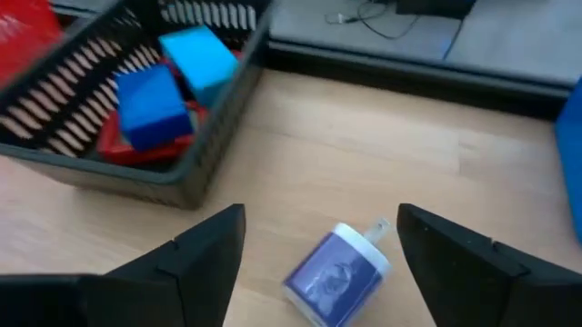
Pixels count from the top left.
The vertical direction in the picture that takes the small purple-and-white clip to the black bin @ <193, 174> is up.
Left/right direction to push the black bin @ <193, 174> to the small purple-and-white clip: right.
